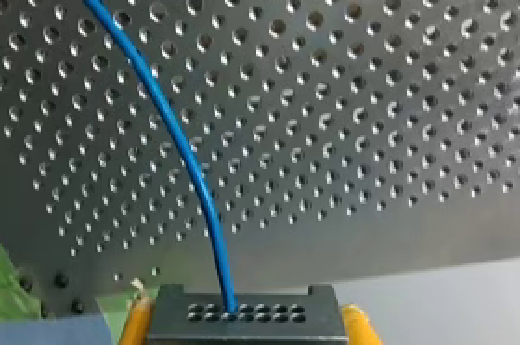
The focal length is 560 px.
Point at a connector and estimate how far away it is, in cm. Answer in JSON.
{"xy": [246, 327], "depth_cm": 12.6}
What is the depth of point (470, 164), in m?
0.354
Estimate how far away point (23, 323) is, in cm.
57.7
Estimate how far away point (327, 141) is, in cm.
34.4
